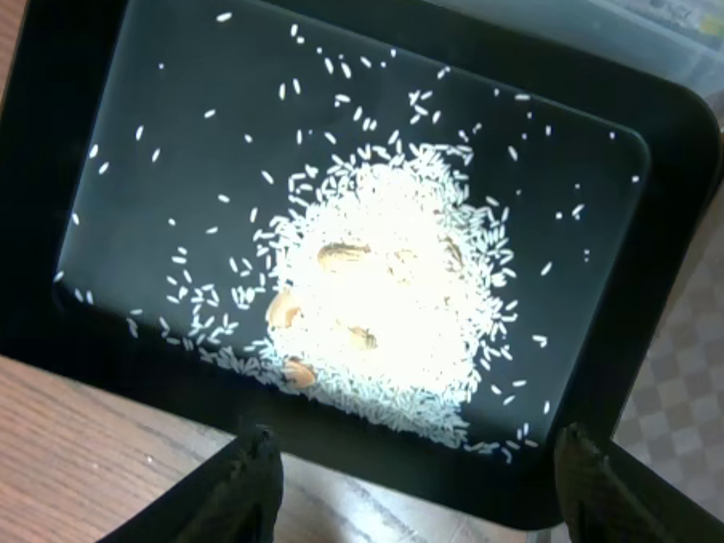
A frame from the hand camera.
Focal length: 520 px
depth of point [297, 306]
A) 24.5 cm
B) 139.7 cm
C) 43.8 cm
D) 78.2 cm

A) 24.5 cm

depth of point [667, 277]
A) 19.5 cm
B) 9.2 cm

A) 19.5 cm

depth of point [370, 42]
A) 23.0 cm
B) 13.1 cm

A) 23.0 cm

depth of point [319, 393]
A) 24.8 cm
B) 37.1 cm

A) 24.8 cm

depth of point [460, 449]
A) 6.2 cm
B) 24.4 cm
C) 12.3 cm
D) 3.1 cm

B) 24.4 cm

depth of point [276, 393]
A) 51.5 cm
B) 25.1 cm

B) 25.1 cm

